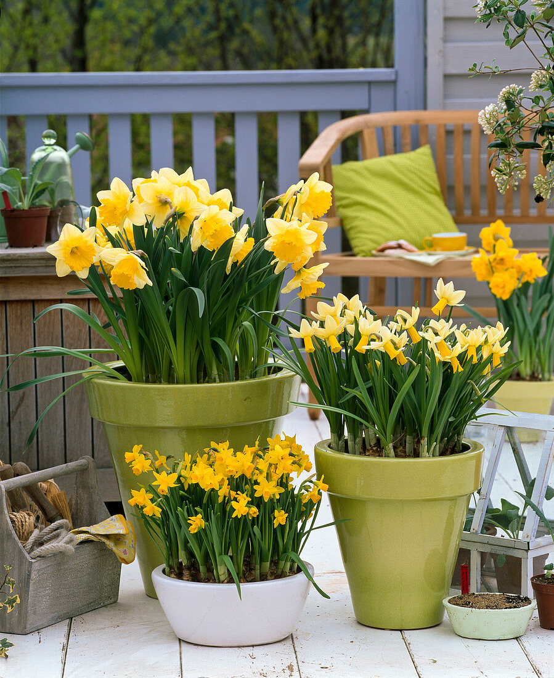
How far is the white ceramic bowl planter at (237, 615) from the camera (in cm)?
349.9
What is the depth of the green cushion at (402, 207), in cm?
555.6
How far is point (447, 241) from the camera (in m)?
5.179
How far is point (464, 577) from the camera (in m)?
3.641
